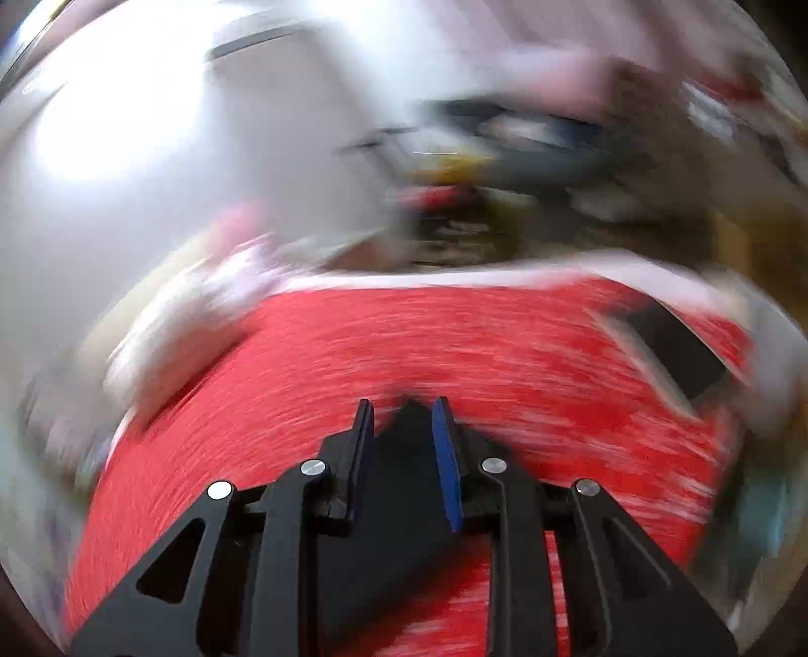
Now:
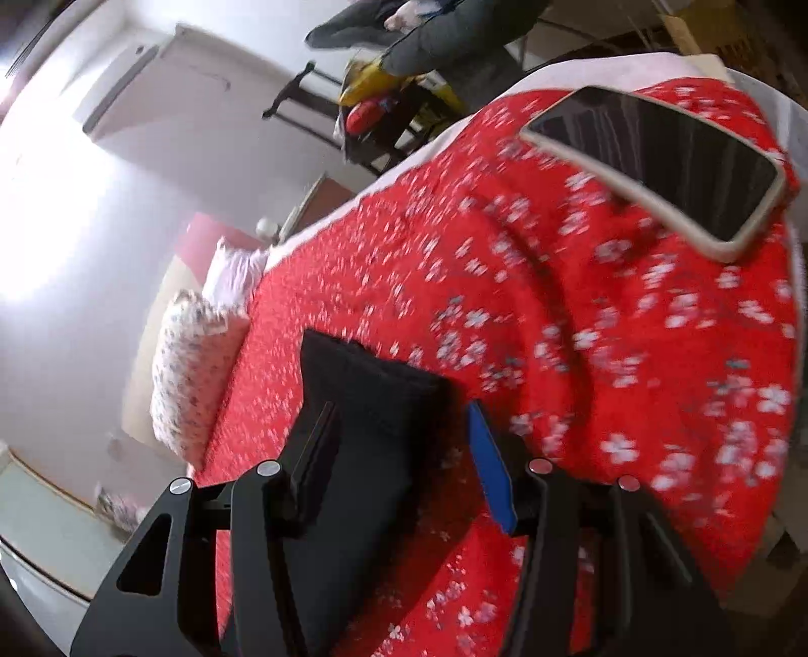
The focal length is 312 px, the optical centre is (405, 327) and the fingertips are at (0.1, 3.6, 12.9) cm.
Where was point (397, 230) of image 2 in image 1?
[469, 331]
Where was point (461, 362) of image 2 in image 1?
[512, 439]
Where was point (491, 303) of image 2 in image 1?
[545, 410]
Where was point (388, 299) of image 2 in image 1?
[448, 381]
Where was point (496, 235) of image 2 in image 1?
[565, 373]
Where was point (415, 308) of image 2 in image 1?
[480, 397]
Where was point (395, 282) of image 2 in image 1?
[459, 371]
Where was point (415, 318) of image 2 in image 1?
[479, 403]
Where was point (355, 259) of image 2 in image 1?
[407, 331]
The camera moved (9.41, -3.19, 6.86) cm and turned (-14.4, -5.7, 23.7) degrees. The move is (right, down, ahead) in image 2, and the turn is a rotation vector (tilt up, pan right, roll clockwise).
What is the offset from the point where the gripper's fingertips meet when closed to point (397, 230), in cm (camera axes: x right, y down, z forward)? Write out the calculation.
Same point in image 1: (469, 331)
Lens distortion: small
With the camera's turn undone = (469, 331) rotated by (14.4, 5.7, -23.7) degrees = (484, 217)
Disparity in x = 484 - 397 = 87 px
Pixels from centre = 484 - 405 = 79 px
Depth = (focal length * move right - pixels from centre * move ahead) / disparity = (312 * 9.41 - 79 * 6.86) / 87 = (2935.92 - 541.94) / 87 = 2393.98 / 87 = 27.5 cm
Right of the camera ~ -0.8 cm
Down from the camera ~ -8.9 cm
From the fingertips = (right, down, depth) - fingertips = (-0.8, -8.9, 27.5) - (0.1, 3.6, 12.9) = (-0.9, -12.5, 14.6) cm
Is that point where the fingertips would close? no
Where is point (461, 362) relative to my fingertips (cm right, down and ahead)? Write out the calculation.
Same point in image 1: (512, 439)
Lens distortion: too large to triangulate
Depth ~ 14.3 cm
Right of the camera = (x - centre x) * depth / focal length = (461 - 405) * 14.3 / 312 = 2.6 cm
Down from the camera = (y - centre y) * depth / focal length = (362 - 327) * 14.3 / 312 = 1.6 cm
From the fingertips = (right, down, depth) - fingertips = (2.6, 1.6, 14.3) - (0.1, 3.6, 12.9) = (2.5, -2.0, 1.4) cm
Is that point where the fingertips would close? no
